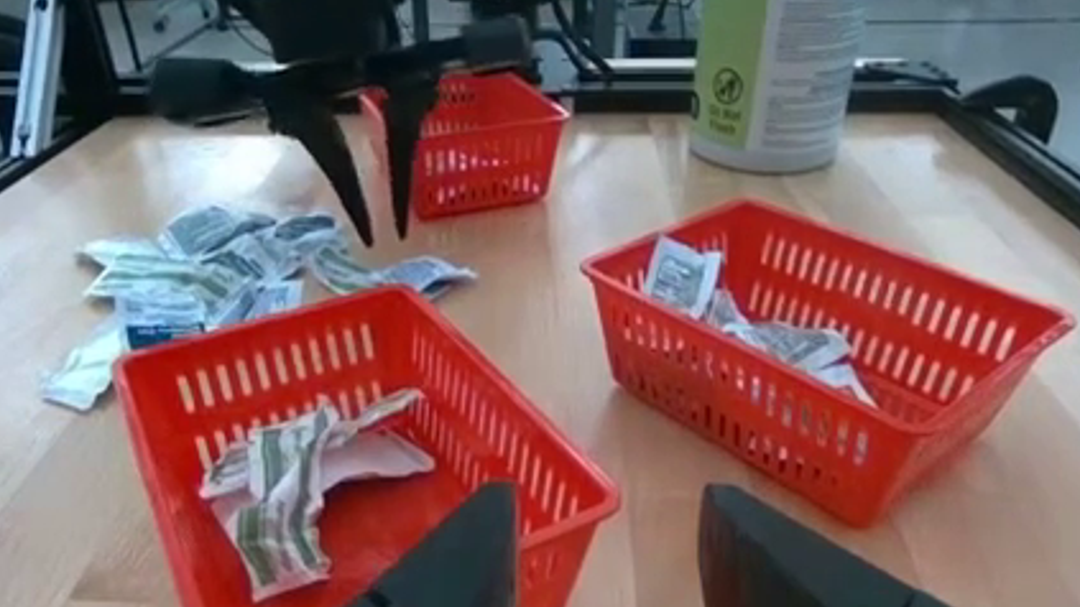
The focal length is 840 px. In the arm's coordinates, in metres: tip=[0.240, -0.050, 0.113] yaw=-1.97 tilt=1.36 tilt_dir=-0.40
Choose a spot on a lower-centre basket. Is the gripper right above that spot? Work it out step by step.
Lower-centre basket: at (363, 345)
Where the gripper would land: below the picture
Error right in the picture: about -0.069 m
Error up in the picture: about 0.201 m
Picture right, in the arm's axes = (cos(yaw), sin(yaw)) = (cos(-1.97), sin(-1.97)) = (-0.389, -0.921)
Picture up, in the arm's axes = (-sin(yaw), cos(yaw)) = (0.921, -0.389)
Move = error right * picture right + error up * picture up = -0.069 * (-0.389, -0.921) + 0.201 * (0.921, -0.389) = (0.212, -0.015) m
New position = tip + move = (0.240, -0.050) + (0.212, -0.015) = (0.452, -0.065) m
Length of the move = sqrt(0.212^2 + (-0.015)^2) = 0.213 m
Lined up (within 0.02 m)? 0.213 >= 0.02, so no
